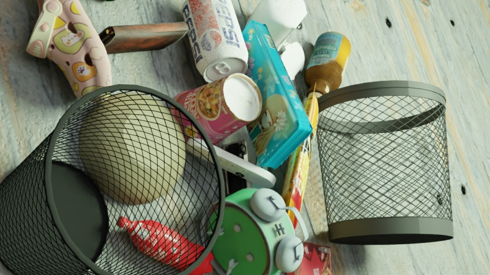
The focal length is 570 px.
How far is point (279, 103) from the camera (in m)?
0.82
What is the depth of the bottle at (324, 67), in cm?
102.9
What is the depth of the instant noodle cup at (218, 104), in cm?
80.8
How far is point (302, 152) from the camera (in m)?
0.84
